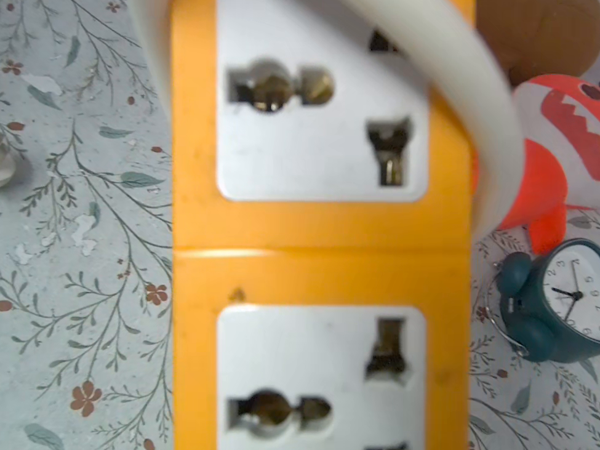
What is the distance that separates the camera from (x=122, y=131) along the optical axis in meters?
0.35

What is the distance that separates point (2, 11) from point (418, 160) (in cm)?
44.0

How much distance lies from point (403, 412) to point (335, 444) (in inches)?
0.51

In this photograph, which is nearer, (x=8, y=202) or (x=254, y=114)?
(x=254, y=114)

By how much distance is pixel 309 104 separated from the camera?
0.07 meters

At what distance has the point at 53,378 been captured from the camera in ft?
0.86

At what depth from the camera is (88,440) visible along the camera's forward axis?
252 millimetres

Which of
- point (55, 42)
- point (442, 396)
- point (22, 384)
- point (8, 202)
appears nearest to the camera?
point (442, 396)

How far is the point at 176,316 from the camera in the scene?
7.3 cm

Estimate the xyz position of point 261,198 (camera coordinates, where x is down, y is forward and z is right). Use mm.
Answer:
(-4, 71, -6)

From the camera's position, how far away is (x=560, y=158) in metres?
0.35

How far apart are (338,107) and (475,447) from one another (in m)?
0.32

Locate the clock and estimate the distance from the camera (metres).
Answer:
(571, 303), 0.319 metres

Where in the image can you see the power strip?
[322,257]

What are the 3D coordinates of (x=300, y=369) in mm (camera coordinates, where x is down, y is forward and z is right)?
(23, 70, 0)

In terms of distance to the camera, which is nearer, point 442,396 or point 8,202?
point 442,396

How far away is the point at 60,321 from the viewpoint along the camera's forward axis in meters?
0.28

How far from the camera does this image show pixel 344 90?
7.1cm

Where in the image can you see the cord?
(469, 45)

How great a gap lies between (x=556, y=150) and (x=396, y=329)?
351 millimetres
